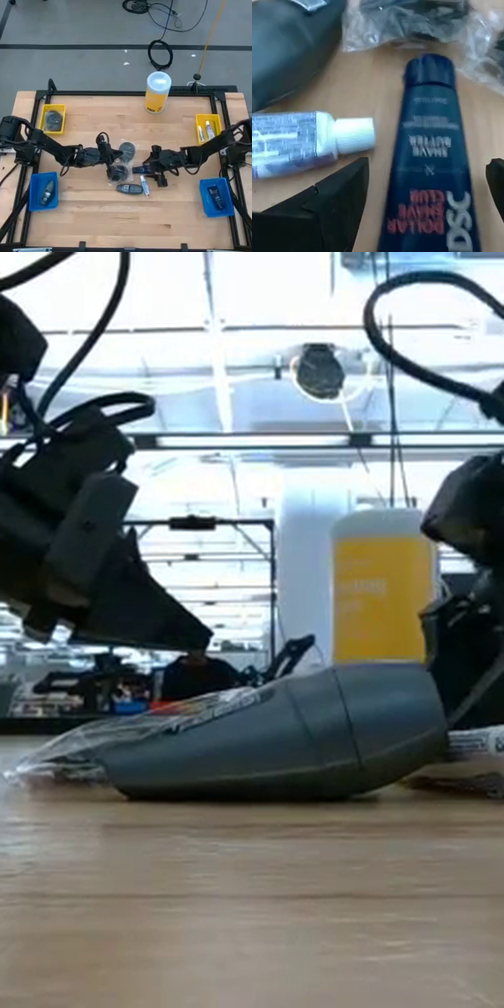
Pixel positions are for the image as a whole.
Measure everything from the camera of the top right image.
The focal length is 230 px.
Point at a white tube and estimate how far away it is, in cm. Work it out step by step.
Position in the image: (271, 143)
Opposite edges: (276, 113), (278, 176)
Size in pixels = sqrt((278 - 276)**2 + (176 - 113)**2) = 63 px
Physical size ~ 2.9 cm
Depth = focal length * physical size / size in pixels = 230 * 2.9 / 63 = 10.6 cm
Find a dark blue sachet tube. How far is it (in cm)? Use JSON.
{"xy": [429, 140], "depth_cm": 10.3}
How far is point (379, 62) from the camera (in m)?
0.153
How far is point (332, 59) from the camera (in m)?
0.152
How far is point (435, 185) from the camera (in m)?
0.097
